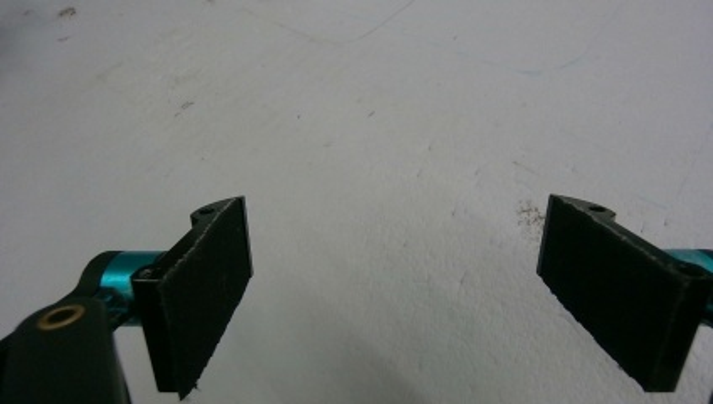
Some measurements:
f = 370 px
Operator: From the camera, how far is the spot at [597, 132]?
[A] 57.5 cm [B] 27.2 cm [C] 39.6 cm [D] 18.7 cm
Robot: [D]
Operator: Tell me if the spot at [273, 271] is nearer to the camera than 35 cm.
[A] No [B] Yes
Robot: [B]
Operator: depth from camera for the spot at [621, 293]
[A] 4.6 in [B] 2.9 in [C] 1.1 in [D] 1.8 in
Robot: [B]
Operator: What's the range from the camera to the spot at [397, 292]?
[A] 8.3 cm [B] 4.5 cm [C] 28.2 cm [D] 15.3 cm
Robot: [D]
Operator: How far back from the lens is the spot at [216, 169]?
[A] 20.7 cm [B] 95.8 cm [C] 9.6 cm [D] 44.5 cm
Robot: [A]
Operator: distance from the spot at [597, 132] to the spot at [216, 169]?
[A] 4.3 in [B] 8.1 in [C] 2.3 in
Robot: [B]
